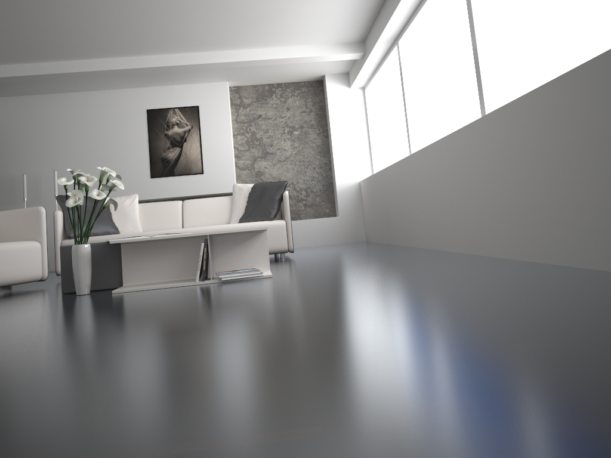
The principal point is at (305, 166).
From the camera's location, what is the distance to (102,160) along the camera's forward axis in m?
7.45

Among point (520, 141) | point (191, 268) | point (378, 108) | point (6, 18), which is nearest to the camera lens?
point (520, 141)

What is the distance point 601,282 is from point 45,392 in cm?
180

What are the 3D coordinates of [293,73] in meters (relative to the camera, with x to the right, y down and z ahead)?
(-0.17, -1.34, 7.62)

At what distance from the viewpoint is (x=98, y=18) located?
5163mm

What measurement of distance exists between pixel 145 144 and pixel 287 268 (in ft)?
14.4

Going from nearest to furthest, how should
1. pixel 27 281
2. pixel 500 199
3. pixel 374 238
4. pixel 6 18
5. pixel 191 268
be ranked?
1. pixel 500 199
2. pixel 191 268
3. pixel 27 281
4. pixel 6 18
5. pixel 374 238

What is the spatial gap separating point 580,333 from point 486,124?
2171 millimetres

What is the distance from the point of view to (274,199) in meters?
5.29

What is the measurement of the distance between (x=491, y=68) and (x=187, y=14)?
3.04m

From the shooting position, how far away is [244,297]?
94.1 inches

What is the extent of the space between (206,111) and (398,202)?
343 centimetres

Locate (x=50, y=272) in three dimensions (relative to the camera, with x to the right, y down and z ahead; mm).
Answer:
(-3289, 1378, 6775)

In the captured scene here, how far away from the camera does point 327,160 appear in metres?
7.96

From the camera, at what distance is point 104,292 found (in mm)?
3296

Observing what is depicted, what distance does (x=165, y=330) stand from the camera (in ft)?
5.66

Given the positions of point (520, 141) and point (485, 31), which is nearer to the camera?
point (520, 141)

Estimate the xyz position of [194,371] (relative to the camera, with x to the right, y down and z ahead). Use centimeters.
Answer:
(-25, 46, 117)

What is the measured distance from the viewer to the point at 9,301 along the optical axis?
3.28m

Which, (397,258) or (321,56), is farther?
(321,56)

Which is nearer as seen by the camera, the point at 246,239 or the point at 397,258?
the point at 246,239

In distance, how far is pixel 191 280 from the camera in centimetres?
339

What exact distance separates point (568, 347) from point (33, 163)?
7.67 m
